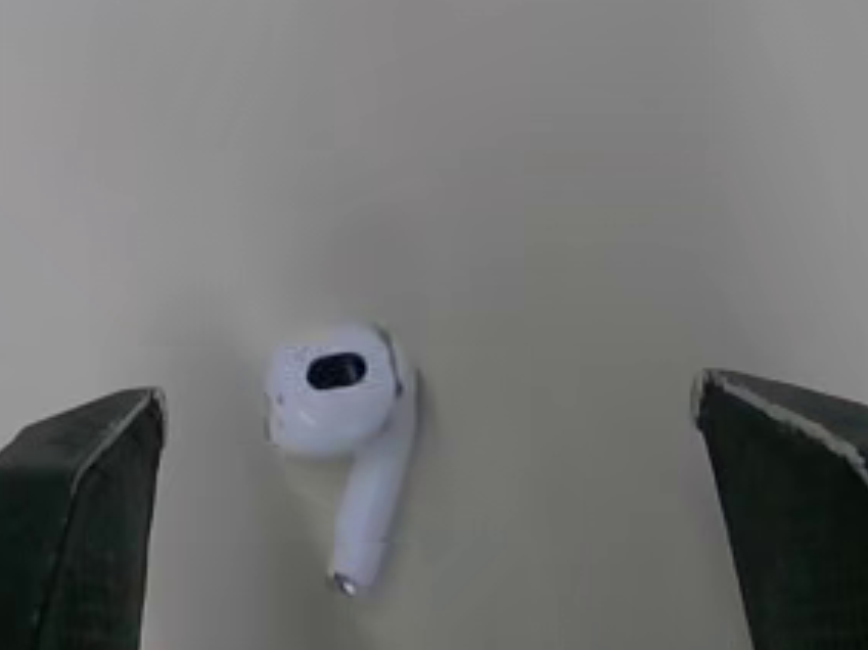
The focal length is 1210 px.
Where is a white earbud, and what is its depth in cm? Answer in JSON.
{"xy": [338, 387], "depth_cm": 13.0}
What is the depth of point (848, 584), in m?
0.074
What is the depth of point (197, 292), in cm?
13.0
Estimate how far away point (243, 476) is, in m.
0.130
